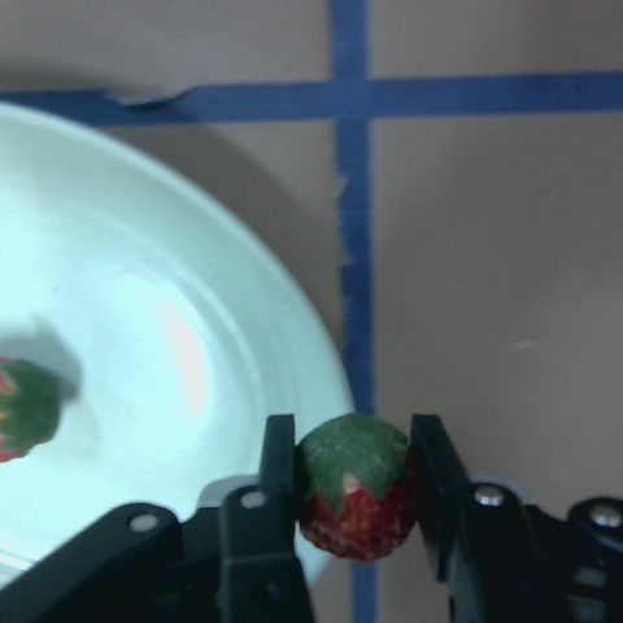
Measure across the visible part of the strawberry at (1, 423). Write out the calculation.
Actual size ≈ 3.0 cm
Edge pixels: (1, 357), (1, 461)
Apparent size = 461 - 357 = 104 px
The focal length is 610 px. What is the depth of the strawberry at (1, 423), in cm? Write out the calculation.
Distance from the camera = focal length · actual size / apparent size = 610 · 3.0 / 104 = 17.6 cm
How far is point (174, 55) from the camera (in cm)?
15.4
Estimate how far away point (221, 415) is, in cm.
19.2
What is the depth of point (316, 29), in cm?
14.9
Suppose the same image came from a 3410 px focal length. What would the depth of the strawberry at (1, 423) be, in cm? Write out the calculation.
Distance from the camera = focal length · actual size / apparent size = 3410 · 3.0 / 104 = 98.4 cm
